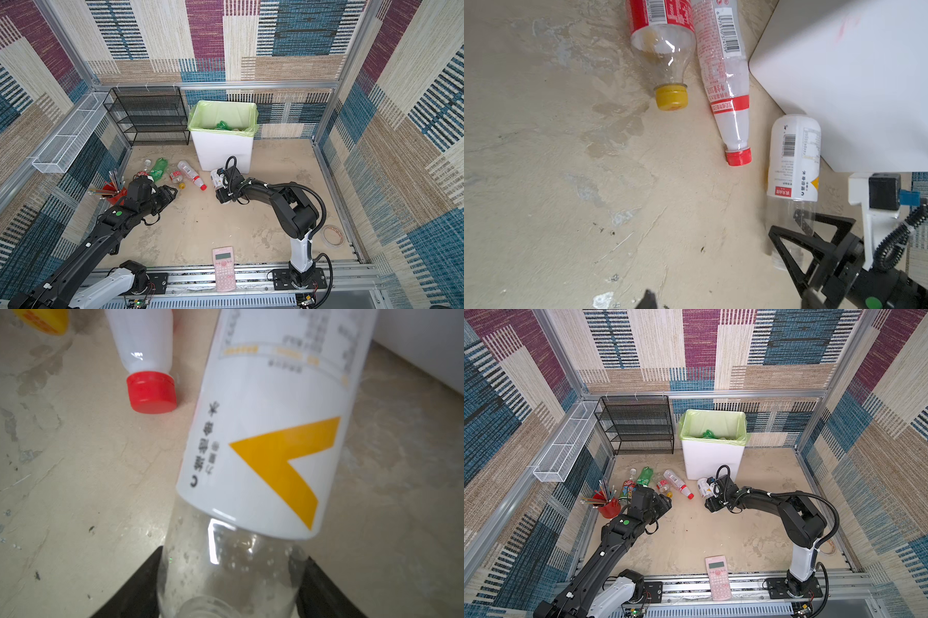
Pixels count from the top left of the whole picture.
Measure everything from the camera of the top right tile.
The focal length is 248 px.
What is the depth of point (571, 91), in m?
0.22
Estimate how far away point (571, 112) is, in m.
0.21
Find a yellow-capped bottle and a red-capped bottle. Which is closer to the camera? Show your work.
Yellow-capped bottle: at (662, 30), depth ~ 21.4 cm
Red-capped bottle: at (722, 61), depth ~ 26.2 cm
Compare the depths: 21.4 < 26.2
Answer: yellow-capped bottle
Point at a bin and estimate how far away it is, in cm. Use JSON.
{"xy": [926, 61], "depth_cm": 23.0}
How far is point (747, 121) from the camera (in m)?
0.29
